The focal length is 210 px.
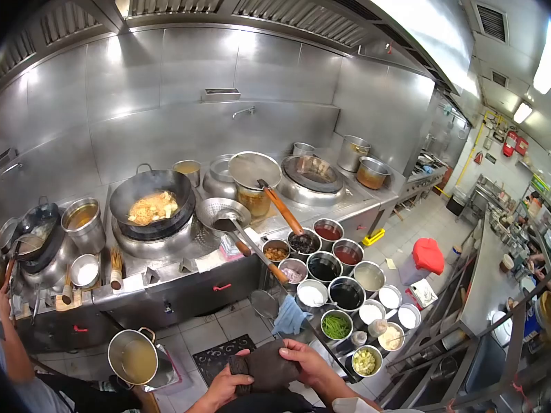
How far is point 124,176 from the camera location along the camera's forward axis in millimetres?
1169

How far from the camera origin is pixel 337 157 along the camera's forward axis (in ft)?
6.307

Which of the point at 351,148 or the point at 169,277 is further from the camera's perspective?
the point at 351,148

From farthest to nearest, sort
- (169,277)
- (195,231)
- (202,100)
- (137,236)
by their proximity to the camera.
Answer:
(202,100)
(195,231)
(137,236)
(169,277)

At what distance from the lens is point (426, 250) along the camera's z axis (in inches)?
62.42

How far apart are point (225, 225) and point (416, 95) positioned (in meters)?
1.684

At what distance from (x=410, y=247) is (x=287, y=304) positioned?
7.190 feet

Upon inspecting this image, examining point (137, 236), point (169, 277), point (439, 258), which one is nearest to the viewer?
point (169, 277)

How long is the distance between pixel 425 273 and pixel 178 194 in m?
2.348

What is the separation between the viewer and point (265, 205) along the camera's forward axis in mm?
1202

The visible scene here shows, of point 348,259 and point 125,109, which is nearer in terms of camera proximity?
point 348,259

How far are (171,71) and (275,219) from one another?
4.041 feet

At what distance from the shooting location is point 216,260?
2.880 ft

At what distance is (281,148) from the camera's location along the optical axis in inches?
68.39

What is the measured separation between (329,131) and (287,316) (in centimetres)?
184.9

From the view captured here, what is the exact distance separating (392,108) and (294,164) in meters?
1.020

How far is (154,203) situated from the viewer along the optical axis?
3.180 ft

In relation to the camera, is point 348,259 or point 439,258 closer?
point 348,259

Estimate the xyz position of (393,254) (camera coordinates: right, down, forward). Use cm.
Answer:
(137.8, 55.8, 216.3)

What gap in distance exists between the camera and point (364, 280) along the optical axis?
0.828 meters

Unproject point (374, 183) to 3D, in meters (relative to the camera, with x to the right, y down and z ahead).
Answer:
(0.816, -0.192, 1.608)

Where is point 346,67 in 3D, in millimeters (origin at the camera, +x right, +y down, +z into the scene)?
(702, -1427, 1735)

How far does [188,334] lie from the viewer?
1.251m
